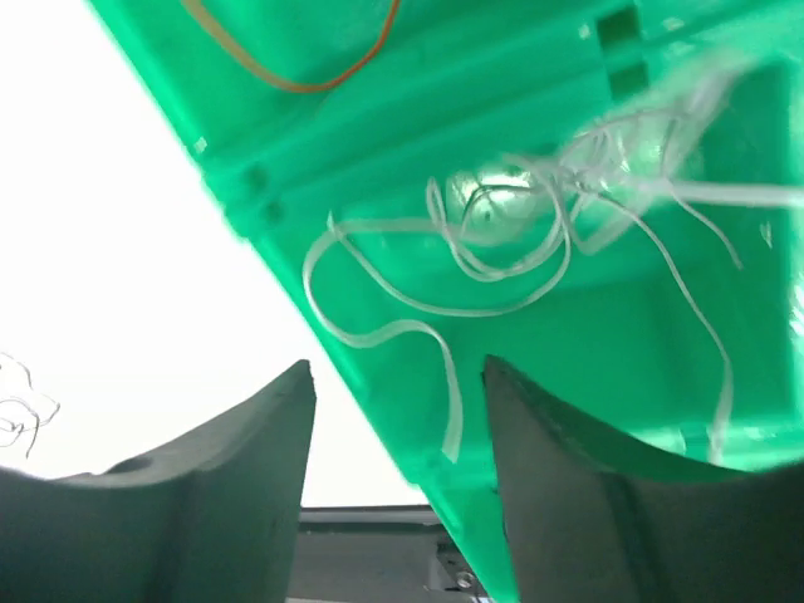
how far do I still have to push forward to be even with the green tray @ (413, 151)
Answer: 0.024 m along the approach axis.
